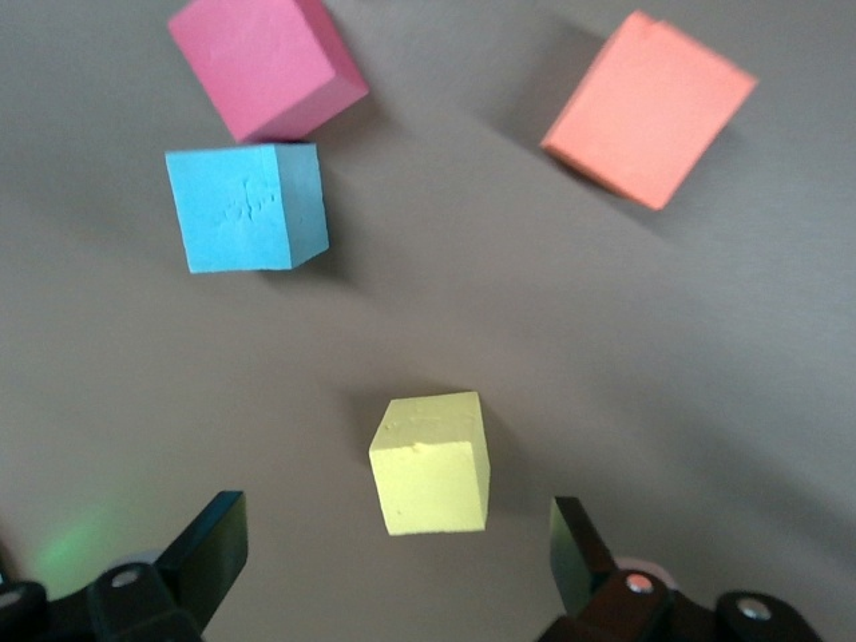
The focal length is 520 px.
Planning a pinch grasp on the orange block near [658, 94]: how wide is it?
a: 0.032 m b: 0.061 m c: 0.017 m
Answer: b: 0.061 m
